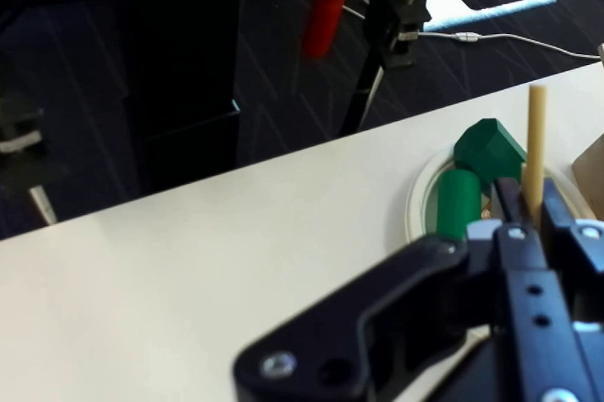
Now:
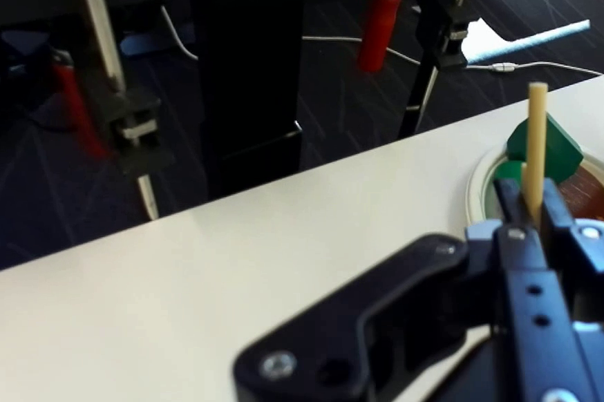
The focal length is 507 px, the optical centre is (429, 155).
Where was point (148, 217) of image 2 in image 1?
[44, 221]
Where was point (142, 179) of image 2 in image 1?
[34, 189]
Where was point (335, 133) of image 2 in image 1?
[288, 95]
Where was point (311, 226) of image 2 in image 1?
[235, 236]
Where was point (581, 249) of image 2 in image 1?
on the gripper
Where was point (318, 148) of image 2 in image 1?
[270, 111]
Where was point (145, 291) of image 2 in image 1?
[36, 311]
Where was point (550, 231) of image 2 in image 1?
on the gripper
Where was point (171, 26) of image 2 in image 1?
out of view
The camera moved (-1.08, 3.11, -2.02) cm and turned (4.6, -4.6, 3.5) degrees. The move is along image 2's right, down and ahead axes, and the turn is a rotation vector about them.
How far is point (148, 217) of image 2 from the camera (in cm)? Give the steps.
In image 1: (44, 221)
Lens distortion: small
Corrected for the turn = (44, 221) rotated by (-4.6, 4.6, -3.5) degrees = (105, 280)
Shift in y = 280 − 217 = 63 px
Pixels from centre = 280 − 155 = 125 px
Depth = (focal length × move down − pixels from centre × move ahead) ÷ shift = (507 × 3.11 − 125 × (-2.02)) ÷ 63 = (1576.77 − (-252.5)) ÷ 63 = 1829.27 ÷ 63 = 29.0 cm
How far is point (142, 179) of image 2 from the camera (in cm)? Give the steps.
In image 1: (34, 189)
Lens distortion: small
Corrected for the turn = (34, 189) rotated by (-4.6, 4.6, -3.5) degrees = (96, 249)
Shift in y = 249 − 179 = 70 px
Pixels from centre = 249 − 155 = 94 px
Depth = (focal length × move down − pixels from centre × move ahead) ÷ shift = (507 × 3.11 − 94 × (-2.02)) ÷ 70 = (1576.77 − (-189.88)) ÷ 70 = 1766.65 ÷ 70 = 25.2 cm
